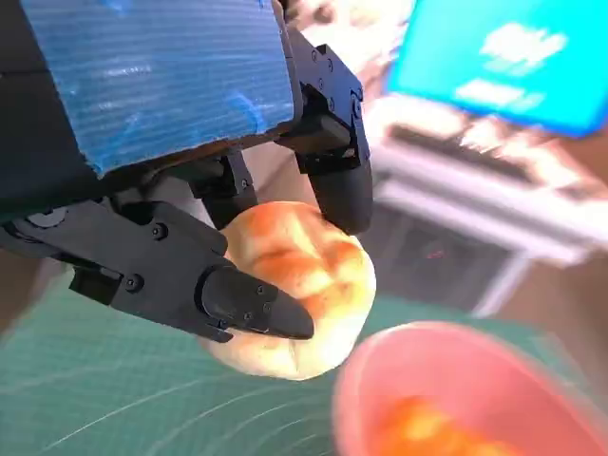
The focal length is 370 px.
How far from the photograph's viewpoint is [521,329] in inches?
20.66

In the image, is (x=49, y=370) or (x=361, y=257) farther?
(x=49, y=370)

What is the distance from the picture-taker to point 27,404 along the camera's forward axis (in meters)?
0.262

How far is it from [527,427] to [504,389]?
0.091 feet

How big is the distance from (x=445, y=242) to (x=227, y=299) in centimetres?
129.4

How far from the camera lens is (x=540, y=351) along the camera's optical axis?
0.491 metres

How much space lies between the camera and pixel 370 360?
26.8 cm

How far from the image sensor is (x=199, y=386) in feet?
1.028

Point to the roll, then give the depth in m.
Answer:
[299,286], 0.142 m

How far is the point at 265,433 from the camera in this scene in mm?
295

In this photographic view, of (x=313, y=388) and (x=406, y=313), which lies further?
(x=406, y=313)

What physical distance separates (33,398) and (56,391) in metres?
0.014

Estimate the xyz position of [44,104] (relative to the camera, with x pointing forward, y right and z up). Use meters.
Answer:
(0.049, -0.034, 0.017)

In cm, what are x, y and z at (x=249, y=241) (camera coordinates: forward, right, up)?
(15.1, -2.2, -0.5)

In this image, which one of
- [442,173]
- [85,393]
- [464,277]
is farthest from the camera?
[464,277]

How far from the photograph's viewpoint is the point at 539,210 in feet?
2.943

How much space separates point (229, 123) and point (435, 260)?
4.281 ft

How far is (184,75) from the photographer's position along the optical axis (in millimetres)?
61
